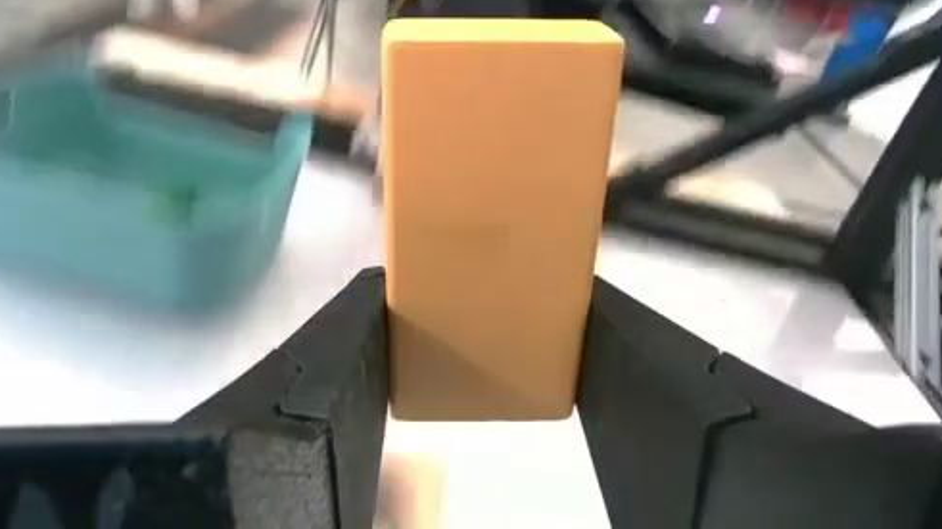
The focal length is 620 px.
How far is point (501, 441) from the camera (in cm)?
31.7
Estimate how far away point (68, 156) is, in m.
0.449
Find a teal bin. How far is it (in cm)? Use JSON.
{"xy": [79, 213], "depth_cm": 31.3}
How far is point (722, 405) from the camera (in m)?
0.062
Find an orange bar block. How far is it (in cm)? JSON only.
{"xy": [501, 85], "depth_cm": 7.5}
